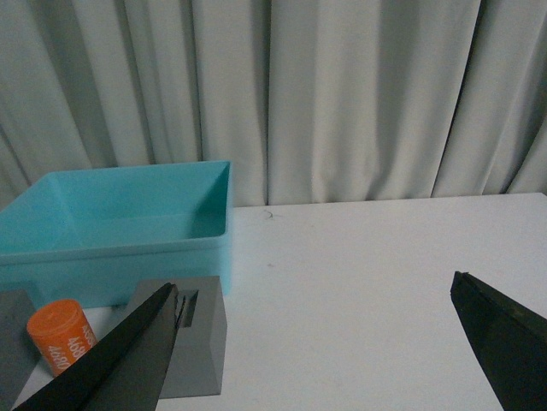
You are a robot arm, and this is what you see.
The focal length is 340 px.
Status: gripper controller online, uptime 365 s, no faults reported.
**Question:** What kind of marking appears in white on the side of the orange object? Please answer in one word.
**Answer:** Lettering

**Question:** Which is nearer in depth, the box seen at column 110, row 257 or the rectangular-recess cube seen at column 201, row 342? Return JSON.
**Answer:** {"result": "rectangular-recess cube"}

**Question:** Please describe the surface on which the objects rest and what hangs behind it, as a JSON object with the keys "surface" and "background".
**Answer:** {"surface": "white tabletop", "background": "grey curtain"}

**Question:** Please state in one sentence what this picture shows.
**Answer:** The picture shows an open teal container, an orange cylindrical object and grey blocks on a white table, with a grey curtain behind and dark gripper fingers in the foreground.

**Question:** How far is it from the box seen at column 110, row 257 over to the point at column 418, row 360 (cm)? Return JSON.
**Answer:** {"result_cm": 36.5}

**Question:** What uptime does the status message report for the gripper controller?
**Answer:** The reported uptime is 365 s.

